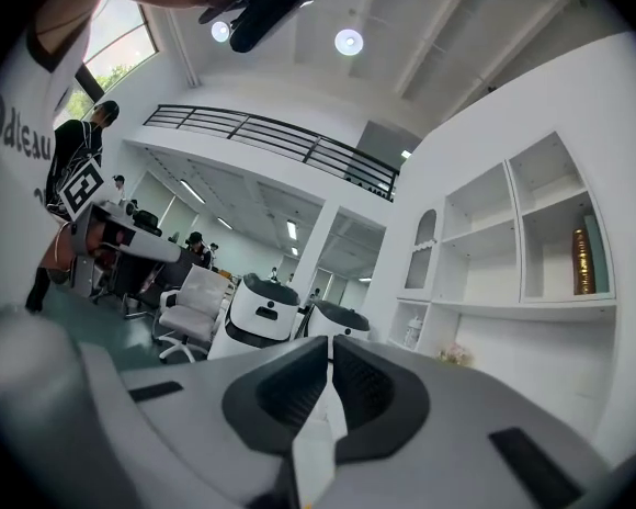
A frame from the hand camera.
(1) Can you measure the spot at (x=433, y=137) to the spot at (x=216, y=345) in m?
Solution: 3.36
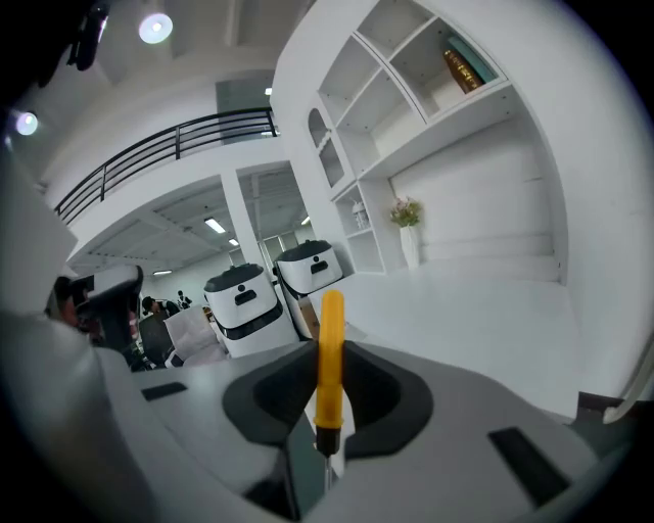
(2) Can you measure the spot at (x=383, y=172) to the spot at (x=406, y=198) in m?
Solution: 0.18
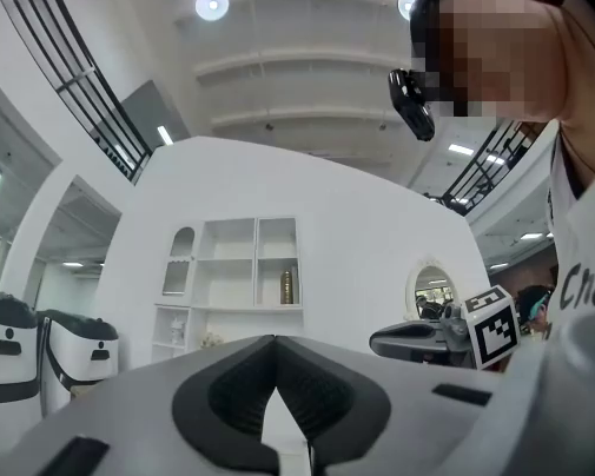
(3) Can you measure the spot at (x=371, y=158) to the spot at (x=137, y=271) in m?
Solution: 7.16
